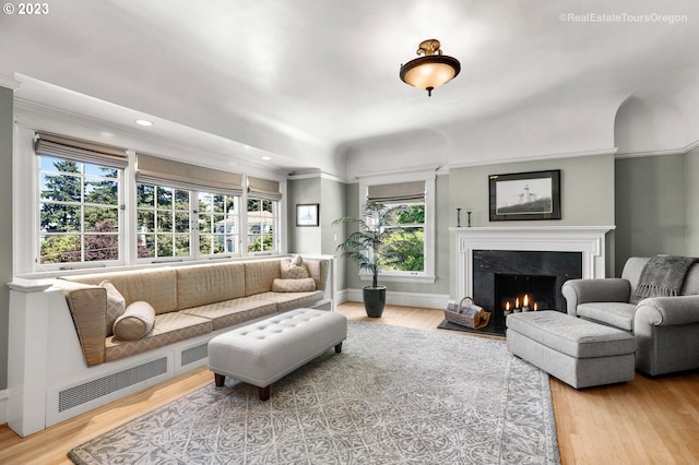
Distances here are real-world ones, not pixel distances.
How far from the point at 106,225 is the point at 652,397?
16.0 feet

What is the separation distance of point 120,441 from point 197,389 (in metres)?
0.69

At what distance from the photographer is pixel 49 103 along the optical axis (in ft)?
9.05

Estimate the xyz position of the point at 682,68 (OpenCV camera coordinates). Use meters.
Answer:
(3.22, -1.59, 3.22)

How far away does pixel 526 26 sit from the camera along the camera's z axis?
98.6 inches

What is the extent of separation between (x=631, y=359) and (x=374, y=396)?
2.04 meters

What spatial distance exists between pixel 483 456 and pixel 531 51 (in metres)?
3.08

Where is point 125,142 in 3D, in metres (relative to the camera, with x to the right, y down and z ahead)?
(-2.29, -0.92, 3.40)

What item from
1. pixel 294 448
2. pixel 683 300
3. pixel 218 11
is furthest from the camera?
pixel 683 300

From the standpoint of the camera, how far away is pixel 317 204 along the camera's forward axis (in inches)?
215

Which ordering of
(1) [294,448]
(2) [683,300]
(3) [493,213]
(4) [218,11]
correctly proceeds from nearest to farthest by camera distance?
(1) [294,448]
(4) [218,11]
(2) [683,300]
(3) [493,213]

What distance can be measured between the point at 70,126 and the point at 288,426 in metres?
3.17

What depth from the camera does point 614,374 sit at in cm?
257

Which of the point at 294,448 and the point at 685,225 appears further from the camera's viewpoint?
the point at 685,225

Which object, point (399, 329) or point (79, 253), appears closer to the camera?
point (79, 253)

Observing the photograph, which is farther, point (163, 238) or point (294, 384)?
point (163, 238)

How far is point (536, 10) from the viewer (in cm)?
231

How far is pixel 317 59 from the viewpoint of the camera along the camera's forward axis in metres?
2.95

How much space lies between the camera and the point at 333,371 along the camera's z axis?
9.55ft

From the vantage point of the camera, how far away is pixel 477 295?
479cm

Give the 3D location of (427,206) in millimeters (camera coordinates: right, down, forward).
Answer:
(1267, -417, 5402)

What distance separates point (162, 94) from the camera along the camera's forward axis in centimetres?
312

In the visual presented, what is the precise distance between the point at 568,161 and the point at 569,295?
5.98 feet
